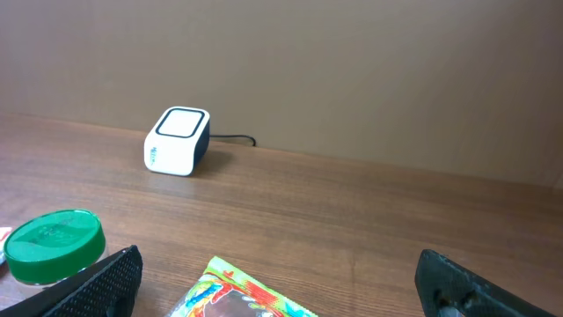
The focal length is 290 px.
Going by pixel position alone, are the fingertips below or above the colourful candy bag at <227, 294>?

above

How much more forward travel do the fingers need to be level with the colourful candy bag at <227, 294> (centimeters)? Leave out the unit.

10.6

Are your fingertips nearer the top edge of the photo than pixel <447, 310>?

yes

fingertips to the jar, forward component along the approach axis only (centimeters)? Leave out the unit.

10.0

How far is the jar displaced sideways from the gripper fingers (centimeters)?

left: 17.6

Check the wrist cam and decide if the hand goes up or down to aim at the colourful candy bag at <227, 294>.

down

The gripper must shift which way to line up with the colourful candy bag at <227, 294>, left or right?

left

